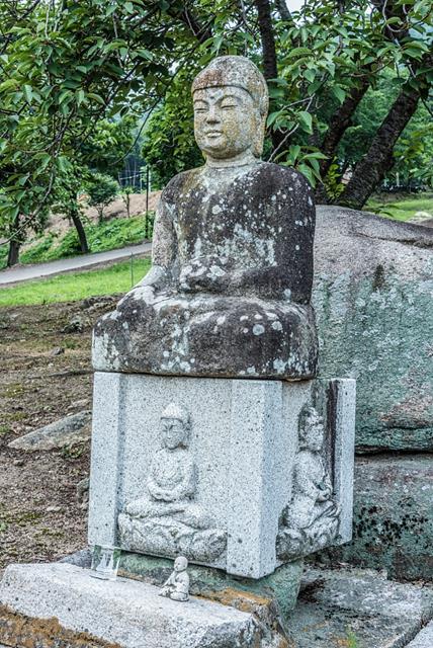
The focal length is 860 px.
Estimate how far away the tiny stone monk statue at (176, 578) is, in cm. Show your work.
Edges: (185, 557), (171, 599)
Actual size: about 18.8 cm
Size in the image = sqrt((185 - 171)^2 + (599 - 557)^2) = 44 px
Distance from the camera = focal length * actual size / size in the image = 860 * 18.8 / 44 = 367.5 cm
